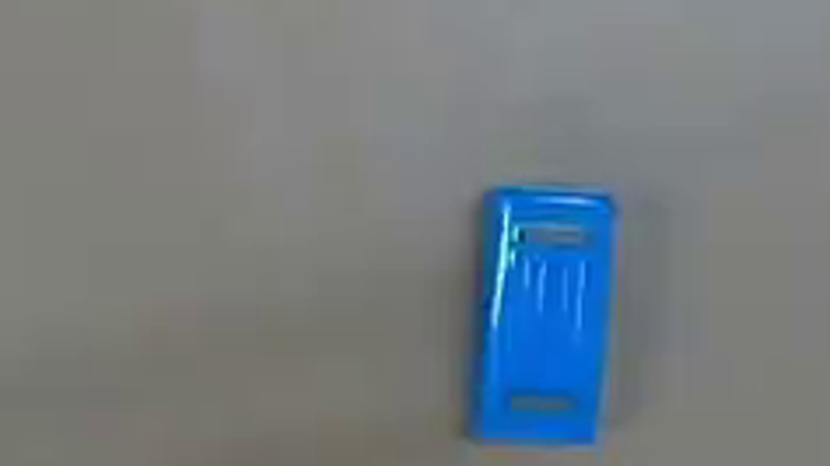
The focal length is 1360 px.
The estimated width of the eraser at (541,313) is 56 mm.
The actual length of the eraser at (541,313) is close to 108 mm.
